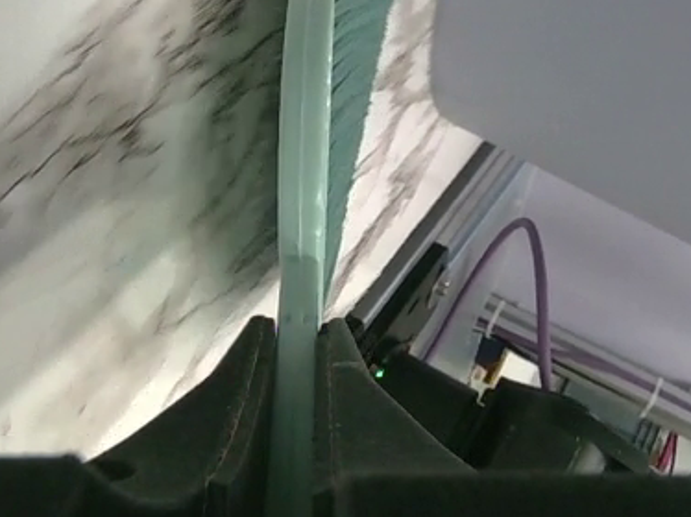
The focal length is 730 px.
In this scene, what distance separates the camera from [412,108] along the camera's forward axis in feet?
0.999

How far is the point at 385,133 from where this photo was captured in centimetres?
29.0

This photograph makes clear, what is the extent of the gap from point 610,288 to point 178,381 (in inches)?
21.19

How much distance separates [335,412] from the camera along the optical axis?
9.1 cm

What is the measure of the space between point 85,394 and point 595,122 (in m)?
0.203

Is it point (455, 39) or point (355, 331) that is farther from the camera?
point (355, 331)

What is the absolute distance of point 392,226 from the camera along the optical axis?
0.356m

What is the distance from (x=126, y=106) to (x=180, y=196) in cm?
3.7

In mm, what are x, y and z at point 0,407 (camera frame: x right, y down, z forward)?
(-76, 33, 158)

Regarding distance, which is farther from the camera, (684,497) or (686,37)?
(686,37)

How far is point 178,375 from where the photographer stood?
0.228 meters

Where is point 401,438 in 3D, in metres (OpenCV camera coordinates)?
(0.006, 0.020, 0.083)

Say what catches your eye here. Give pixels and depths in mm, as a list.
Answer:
- green brush [327, 100]: 149 mm

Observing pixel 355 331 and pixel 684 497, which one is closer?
pixel 684 497

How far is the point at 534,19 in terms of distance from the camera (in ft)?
0.849

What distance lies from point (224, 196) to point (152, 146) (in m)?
0.040

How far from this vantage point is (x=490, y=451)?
0.364m

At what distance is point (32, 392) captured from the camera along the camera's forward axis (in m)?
0.165
